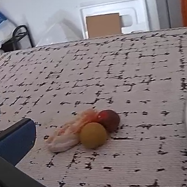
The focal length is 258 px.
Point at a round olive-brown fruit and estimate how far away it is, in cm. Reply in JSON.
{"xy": [93, 135], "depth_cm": 24.5}
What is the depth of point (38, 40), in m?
1.989
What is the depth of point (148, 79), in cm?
34.5
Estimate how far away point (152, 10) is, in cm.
171.7
